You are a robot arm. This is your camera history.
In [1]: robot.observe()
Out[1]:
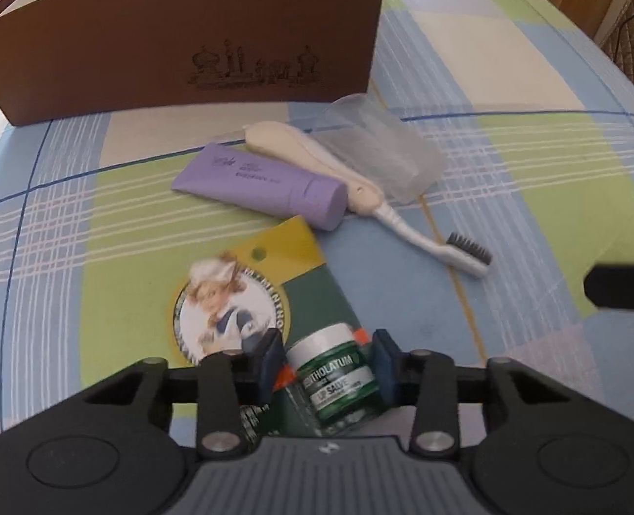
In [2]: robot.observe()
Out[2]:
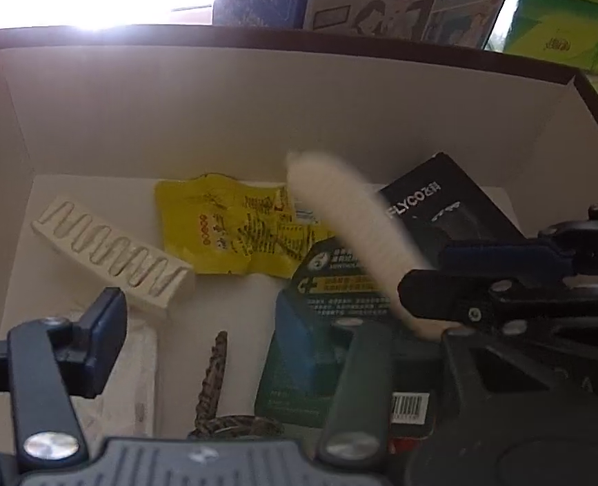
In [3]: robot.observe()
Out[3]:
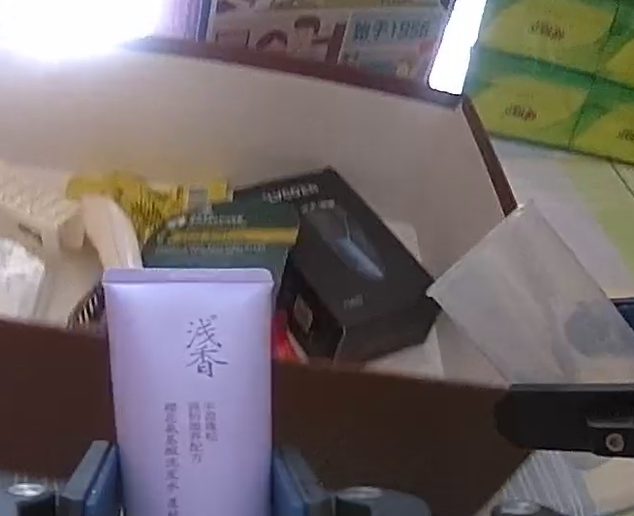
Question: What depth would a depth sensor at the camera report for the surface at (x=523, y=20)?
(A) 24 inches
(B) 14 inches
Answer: (A) 24 inches

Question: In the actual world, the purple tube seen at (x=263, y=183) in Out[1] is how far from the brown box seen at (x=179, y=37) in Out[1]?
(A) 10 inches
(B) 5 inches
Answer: (B) 5 inches

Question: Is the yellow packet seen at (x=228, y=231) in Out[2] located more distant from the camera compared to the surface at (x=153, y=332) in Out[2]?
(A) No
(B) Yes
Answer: (B) Yes

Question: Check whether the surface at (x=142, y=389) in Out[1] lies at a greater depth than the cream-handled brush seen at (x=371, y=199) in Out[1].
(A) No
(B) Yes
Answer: (A) No

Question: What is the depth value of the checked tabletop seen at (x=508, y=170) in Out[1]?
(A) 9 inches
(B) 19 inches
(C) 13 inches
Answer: (A) 9 inches

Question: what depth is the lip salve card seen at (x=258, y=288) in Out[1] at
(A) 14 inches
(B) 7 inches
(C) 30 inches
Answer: (B) 7 inches

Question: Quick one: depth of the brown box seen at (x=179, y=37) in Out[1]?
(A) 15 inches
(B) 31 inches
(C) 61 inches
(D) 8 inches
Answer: (D) 8 inches

